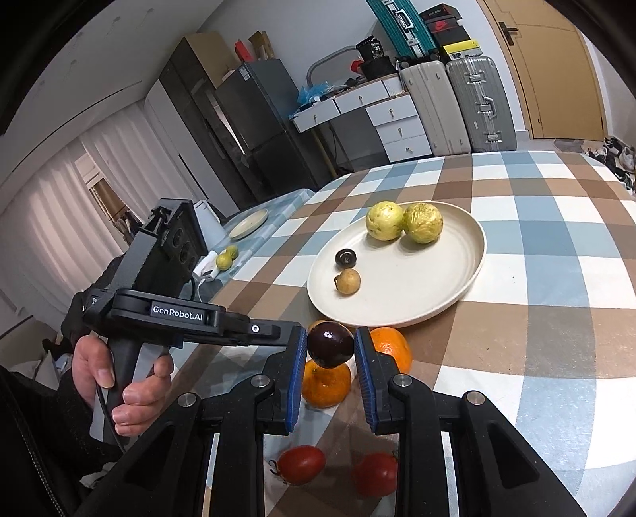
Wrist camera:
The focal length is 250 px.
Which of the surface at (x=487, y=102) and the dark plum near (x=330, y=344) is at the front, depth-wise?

The dark plum near (x=330, y=344) is closer.

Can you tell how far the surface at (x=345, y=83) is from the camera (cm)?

Somewhere near 160.6 cm.

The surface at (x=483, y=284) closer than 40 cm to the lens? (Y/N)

Y.

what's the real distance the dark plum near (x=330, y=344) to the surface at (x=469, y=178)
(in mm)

Around 382 mm.

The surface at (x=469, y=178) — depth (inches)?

Roughly 13.6 in.

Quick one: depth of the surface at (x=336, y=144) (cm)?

220.6 cm.

